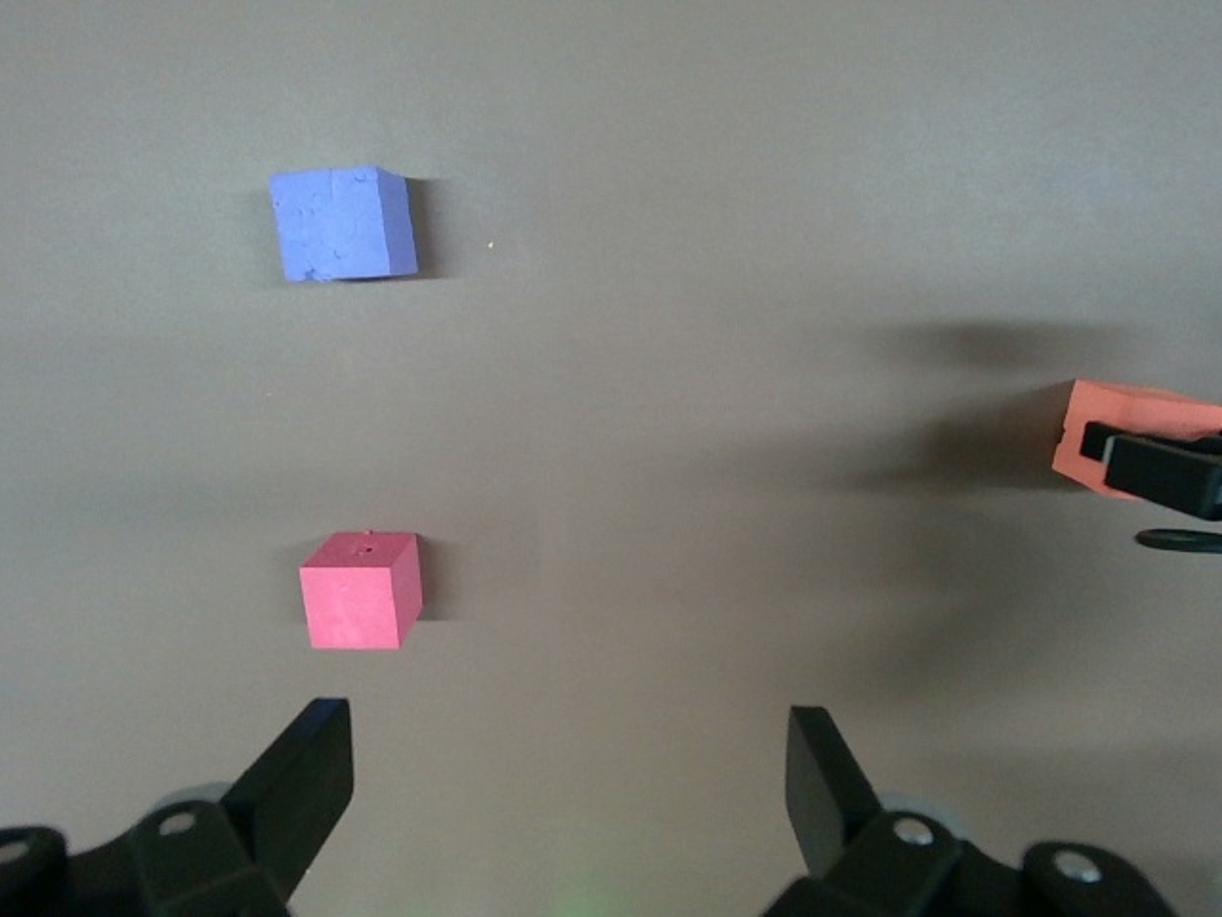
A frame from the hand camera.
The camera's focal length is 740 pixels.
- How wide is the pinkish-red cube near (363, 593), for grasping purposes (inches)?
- Approximately 3.1 in.
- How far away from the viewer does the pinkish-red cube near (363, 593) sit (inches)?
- Approximately 18.9 in.
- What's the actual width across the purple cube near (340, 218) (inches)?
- Approximately 2.9 in.
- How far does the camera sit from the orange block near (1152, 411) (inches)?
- Approximately 17.1 in.
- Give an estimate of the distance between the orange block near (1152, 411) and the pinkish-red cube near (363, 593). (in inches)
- Approximately 19.6 in.
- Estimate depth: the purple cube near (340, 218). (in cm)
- Approximately 41.3 cm.
